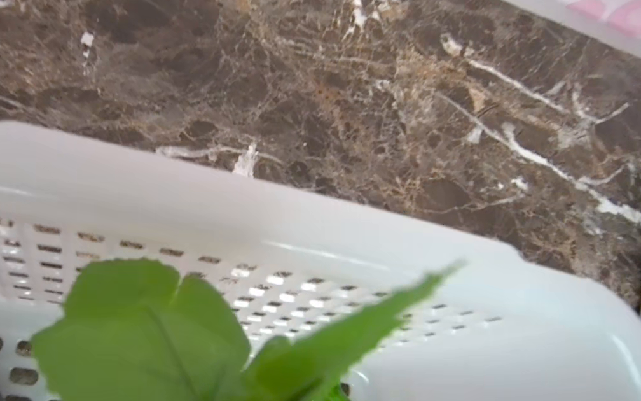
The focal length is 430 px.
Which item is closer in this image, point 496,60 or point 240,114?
point 240,114

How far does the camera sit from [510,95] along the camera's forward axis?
0.32 metres

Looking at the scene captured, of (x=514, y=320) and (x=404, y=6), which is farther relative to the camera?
(x=404, y=6)

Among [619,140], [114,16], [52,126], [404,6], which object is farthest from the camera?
[619,140]

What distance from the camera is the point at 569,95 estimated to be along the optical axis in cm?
34.5

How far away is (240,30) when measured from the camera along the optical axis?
22.9 centimetres

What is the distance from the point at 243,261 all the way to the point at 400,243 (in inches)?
1.63

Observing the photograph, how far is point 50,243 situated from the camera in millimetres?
95

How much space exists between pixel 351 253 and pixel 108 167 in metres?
0.06

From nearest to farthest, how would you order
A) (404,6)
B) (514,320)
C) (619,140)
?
1. (514,320)
2. (404,6)
3. (619,140)

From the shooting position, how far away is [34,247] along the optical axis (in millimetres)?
97

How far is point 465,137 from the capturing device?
0.957 ft

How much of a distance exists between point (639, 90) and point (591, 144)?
75 mm

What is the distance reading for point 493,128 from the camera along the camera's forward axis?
11.99 inches

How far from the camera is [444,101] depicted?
0.949 ft

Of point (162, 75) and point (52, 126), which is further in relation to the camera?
point (162, 75)

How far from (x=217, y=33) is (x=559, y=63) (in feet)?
0.83

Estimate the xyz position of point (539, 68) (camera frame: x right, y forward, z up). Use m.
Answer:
(0.145, 0.337, 0.086)

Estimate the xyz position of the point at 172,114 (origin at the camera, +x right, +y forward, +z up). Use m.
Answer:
(-0.075, 0.202, 0.040)

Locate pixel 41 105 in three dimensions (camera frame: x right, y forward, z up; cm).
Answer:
(-12.7, 17.2, 4.1)

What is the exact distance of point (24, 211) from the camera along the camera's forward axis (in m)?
0.08

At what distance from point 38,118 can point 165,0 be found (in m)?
0.09

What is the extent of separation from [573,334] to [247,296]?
103 millimetres
